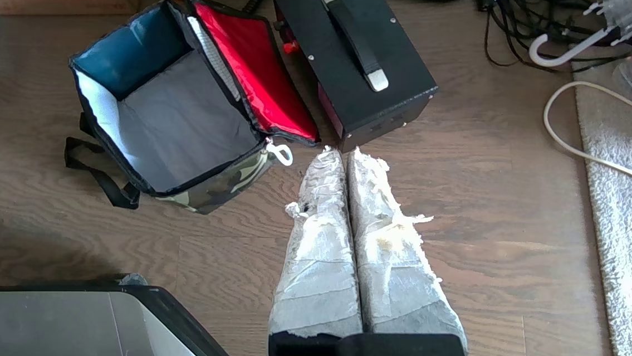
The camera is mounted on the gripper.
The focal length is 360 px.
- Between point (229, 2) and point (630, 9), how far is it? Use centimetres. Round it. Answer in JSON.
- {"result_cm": 71}
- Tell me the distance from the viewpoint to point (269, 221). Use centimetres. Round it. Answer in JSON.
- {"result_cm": 67}
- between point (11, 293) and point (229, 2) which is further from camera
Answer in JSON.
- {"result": "point (229, 2)"}
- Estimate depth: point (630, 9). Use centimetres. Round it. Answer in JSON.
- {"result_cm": 57}
